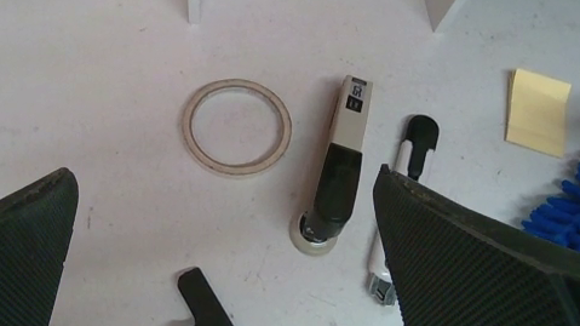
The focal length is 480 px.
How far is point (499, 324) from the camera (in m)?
0.08
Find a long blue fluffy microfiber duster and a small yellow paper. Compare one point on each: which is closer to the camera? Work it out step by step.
Long blue fluffy microfiber duster: at (578, 219), depth ≈ 35.7 cm
Small yellow paper: at (538, 97), depth ≈ 43.7 cm
Compare the depths: 35.7 < 43.7
Answer: long blue fluffy microfiber duster
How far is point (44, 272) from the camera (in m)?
0.12
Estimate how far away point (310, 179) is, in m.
0.40
